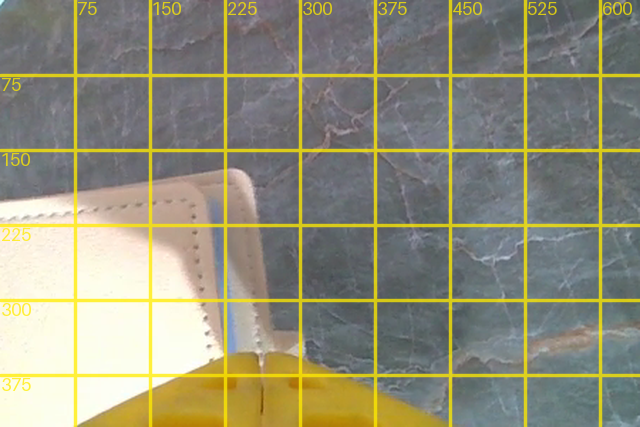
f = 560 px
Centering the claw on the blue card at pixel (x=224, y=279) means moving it 0.01 m left and 0.00 m up.
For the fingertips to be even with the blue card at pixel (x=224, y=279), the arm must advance 0.02 m.
